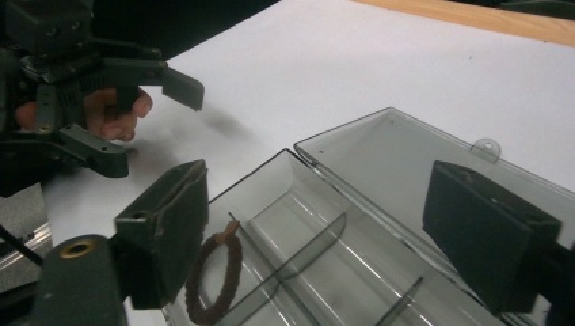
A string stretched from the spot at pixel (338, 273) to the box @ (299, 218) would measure 5.2 cm.
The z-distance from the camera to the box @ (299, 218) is 23.0 cm.
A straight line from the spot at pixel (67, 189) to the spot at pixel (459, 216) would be 35.9 cm long.
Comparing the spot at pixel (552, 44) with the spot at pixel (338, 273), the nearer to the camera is the spot at pixel (338, 273).
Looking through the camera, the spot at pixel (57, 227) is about 27.5 cm away.
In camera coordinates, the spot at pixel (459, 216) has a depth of 8.3 cm.
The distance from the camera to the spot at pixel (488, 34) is 34.4 cm.
